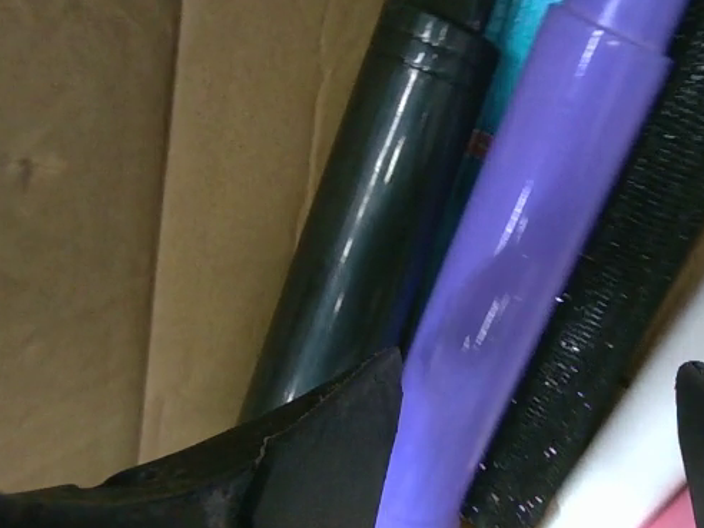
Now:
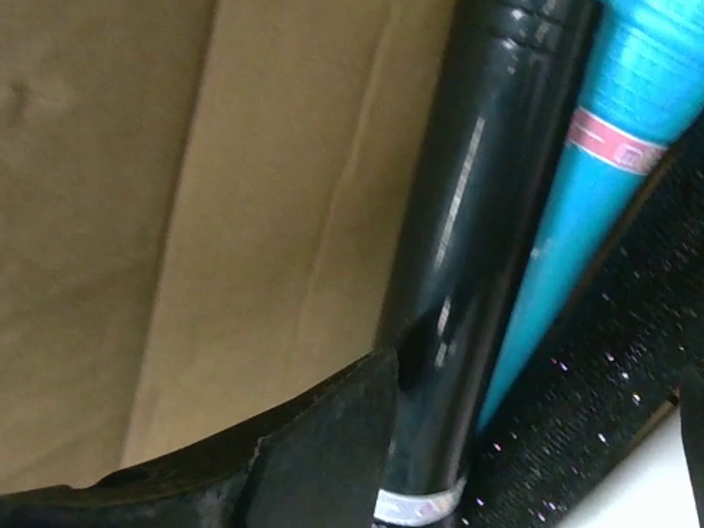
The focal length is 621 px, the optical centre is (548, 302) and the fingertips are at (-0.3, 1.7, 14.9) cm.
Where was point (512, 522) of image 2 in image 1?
[511, 496]
